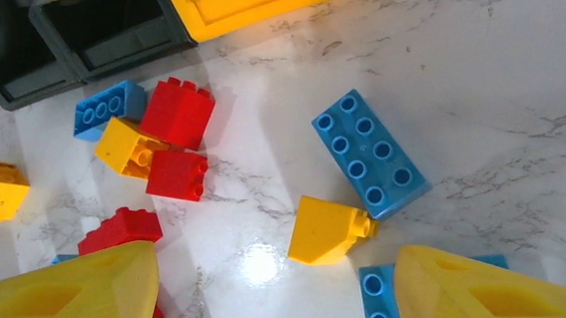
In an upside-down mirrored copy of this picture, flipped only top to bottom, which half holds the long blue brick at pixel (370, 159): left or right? right
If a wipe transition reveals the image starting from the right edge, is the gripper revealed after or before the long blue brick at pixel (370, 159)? after
